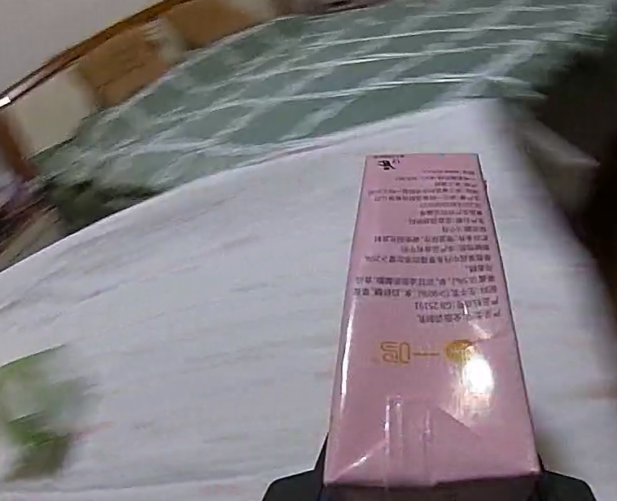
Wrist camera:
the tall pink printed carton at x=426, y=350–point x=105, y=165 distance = 172.7 centimetres.
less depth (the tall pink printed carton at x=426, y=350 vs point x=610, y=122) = The tall pink printed carton at x=426, y=350.
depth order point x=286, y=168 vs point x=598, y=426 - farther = Point x=286, y=168.
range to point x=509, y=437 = 7.9 centimetres.
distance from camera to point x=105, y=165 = 162.6 centimetres.
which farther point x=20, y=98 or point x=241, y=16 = Point x=241, y=16.
